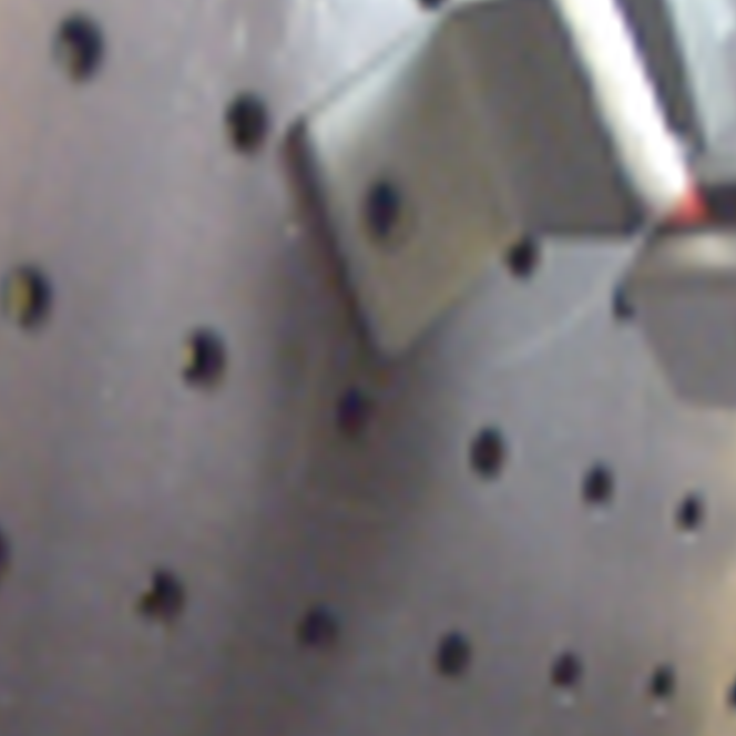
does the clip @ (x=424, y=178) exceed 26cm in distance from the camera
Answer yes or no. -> No.
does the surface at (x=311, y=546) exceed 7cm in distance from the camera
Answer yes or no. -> Yes.
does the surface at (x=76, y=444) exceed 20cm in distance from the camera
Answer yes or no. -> No.
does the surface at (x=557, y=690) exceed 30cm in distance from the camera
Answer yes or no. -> No.
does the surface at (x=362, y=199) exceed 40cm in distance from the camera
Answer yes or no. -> No.
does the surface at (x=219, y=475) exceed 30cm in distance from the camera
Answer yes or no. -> No.
